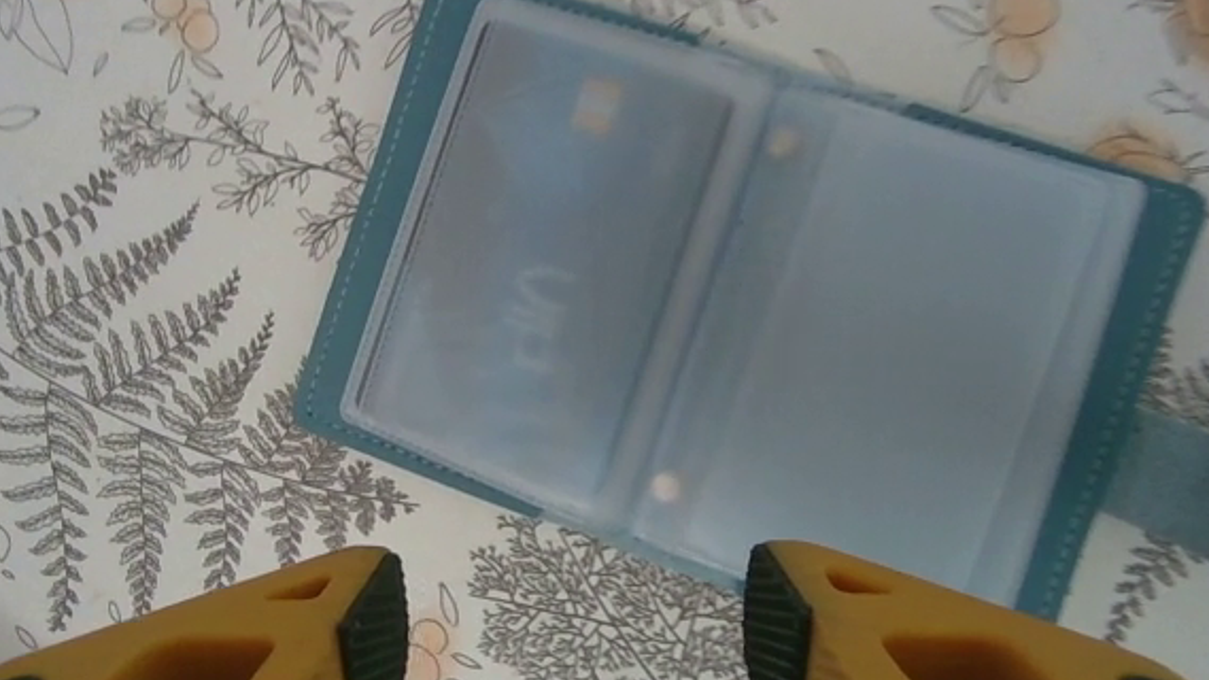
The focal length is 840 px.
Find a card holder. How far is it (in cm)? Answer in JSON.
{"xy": [740, 304], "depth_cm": 16.5}
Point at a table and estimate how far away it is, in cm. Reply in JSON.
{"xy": [103, 304], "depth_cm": 19.1}
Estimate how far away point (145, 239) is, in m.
0.190
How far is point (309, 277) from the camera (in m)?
0.185
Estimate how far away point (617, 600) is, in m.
0.174
